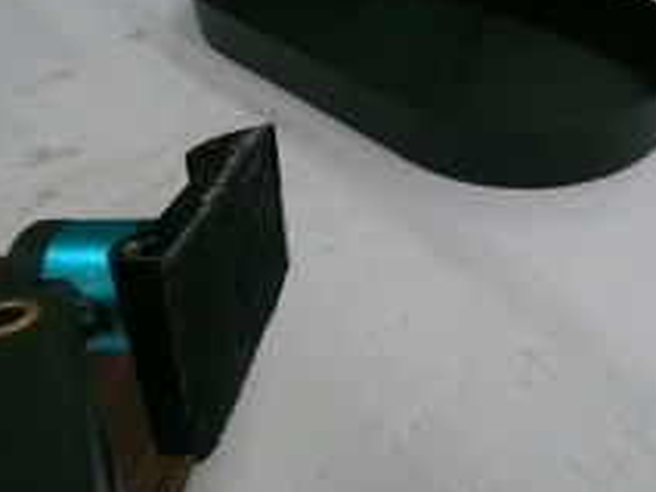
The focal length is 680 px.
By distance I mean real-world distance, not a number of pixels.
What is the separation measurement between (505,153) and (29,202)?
0.197m

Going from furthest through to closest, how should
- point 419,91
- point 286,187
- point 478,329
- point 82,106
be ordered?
1. point 82,106
2. point 419,91
3. point 286,187
4. point 478,329

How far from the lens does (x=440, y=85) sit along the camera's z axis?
329 mm

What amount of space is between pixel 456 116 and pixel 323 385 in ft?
0.500

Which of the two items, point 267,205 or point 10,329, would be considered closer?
point 10,329

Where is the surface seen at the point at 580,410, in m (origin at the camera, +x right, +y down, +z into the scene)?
(0.075, 0.049, 0.193)

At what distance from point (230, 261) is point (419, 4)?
1.117 feet

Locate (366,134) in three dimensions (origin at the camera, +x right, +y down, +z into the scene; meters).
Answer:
(0.018, -0.050, 0.302)

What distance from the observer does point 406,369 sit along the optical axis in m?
0.213

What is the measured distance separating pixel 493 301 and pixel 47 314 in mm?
174

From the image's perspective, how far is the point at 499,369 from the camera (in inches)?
8.14

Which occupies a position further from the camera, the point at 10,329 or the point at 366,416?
the point at 366,416

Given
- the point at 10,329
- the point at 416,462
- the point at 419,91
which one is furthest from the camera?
the point at 419,91

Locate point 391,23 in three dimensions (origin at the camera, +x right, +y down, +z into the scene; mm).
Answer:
(37, -128, 381)

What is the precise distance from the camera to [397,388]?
0.684 ft

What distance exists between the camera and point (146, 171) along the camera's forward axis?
30.6cm

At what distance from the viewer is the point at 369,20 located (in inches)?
15.28

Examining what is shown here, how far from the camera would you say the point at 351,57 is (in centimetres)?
35.9

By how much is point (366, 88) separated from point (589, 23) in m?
0.152

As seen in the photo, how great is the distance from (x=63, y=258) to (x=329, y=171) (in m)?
0.206

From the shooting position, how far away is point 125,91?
0.360m

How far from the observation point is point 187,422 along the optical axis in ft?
0.274

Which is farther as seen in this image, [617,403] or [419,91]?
[419,91]
